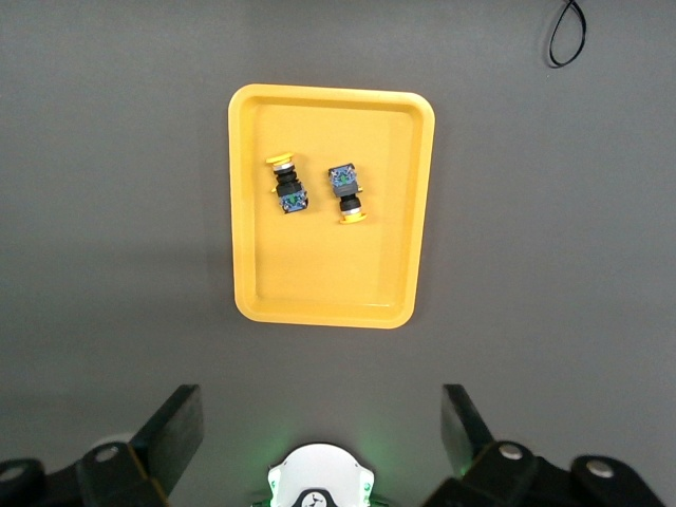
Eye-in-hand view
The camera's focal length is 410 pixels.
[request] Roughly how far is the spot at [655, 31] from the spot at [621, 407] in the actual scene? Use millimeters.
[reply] Approx. 569 millimeters.
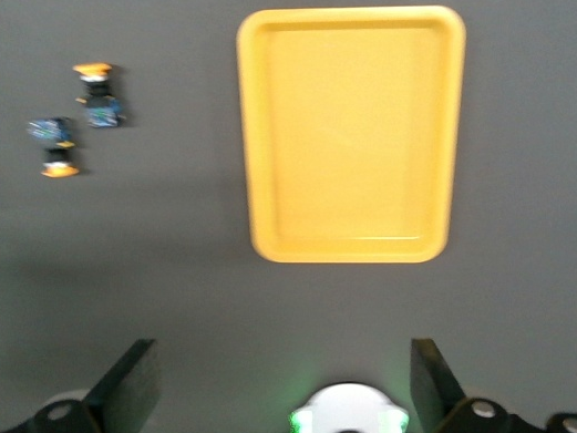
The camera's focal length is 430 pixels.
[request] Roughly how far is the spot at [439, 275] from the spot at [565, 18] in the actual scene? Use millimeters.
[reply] Approx. 374 millimeters.
